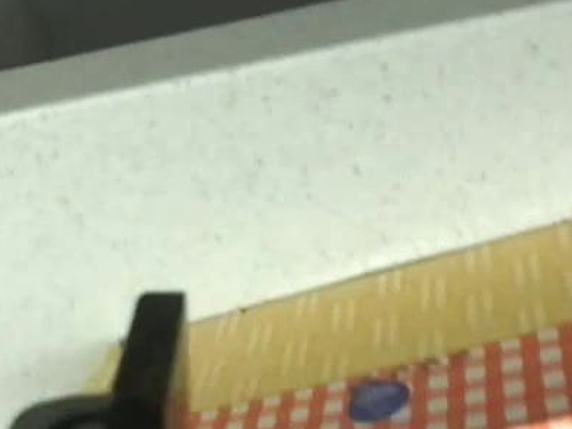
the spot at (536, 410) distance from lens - 27.8 cm
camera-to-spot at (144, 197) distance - 35.4 cm
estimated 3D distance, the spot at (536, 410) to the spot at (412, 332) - 6.2 cm
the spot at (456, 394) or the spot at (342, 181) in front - the spot at (456, 394)
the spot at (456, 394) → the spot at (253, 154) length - 9.9 cm
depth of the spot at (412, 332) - 33.2 cm
